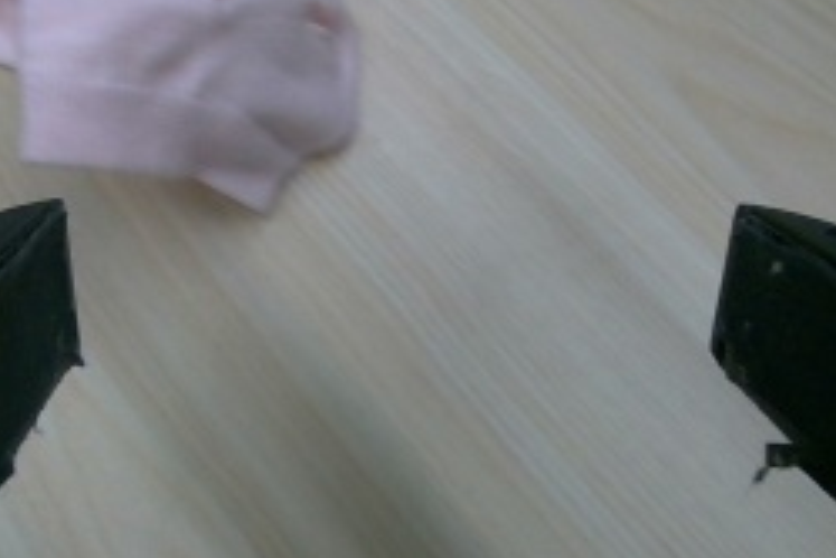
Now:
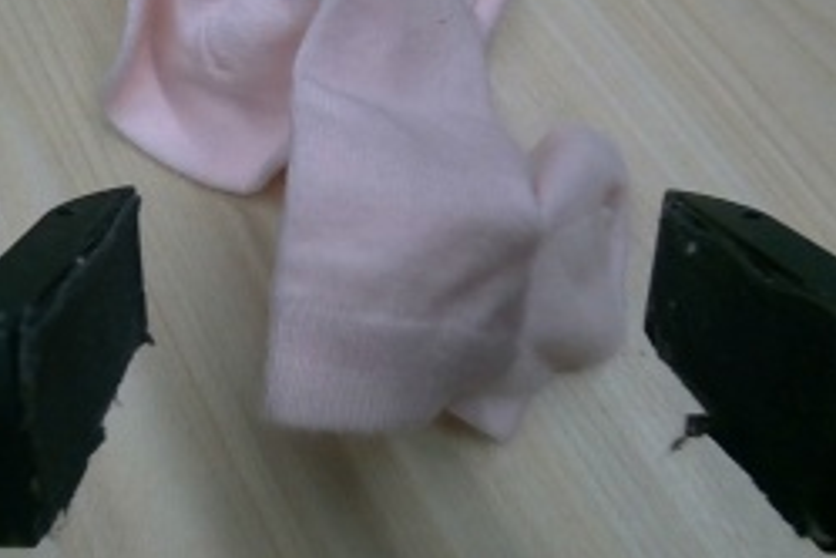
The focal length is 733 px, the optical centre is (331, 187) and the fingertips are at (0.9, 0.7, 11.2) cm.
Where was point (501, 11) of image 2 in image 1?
out of view
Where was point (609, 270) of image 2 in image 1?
[338, 78]
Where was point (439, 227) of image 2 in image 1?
[136, 12]
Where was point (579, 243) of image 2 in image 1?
[273, 35]
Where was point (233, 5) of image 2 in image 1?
out of view
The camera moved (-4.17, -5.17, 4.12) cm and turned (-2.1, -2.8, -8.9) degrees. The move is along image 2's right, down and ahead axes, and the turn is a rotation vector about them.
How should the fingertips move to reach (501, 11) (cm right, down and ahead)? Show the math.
Match in image 1: out of view, so can't triangulate
Estimated depth ≈ 17.0 cm
Right of the camera = (x - centre x) * depth / focal length = (501 - 331) * 17.0 / 733 = 3.9 cm
Down from the camera = (y - centre y) * depth / focal length = (11 - 187) * 17.0 / 733 = -4.1 cm
Offset = (right, down, depth) - fingertips = (3.9, -4.1, 17.0) - (0.9, 0.7, 11.2) = (3.0, -4.8, 5.8) cm
Is that point where the fingertips would close? no
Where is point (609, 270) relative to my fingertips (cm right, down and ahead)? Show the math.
Match in image 1: (338, 78)
Lens distortion: small
Without the rotation = (338, 78) rotated by (2.1, 2.8, 8.9) degrees = (393, 55)
Parallax in x = 393 - 609 = -216 px
Pixels from centre = 393 - 331 = 62 px
Depth = (focal length * move right - pixels from centre * move ahead) / parallax = (733 * (-4.17) - 62 * 4.12) / (-216) = (-3056.61 - 255.44) / (-216) = -3312.05 / (-216) = 15.3 cm
Right of the camera = (x - centre x) * depth / focal length = (609 - 331) * 15.3 / 733 = 5.8 cm
Down from the camera = (y - centre y) * depth / focal length = (270 - 187) * 15.3 / 733 = 1.7 cm
Offset = (right, down, depth) - fingertips = (5.8, 1.7, 15.3) - (0.9, 0.7, 11.2) = (4.9, 1.0, 4.1) cm
Is that point where the fingertips would close? no
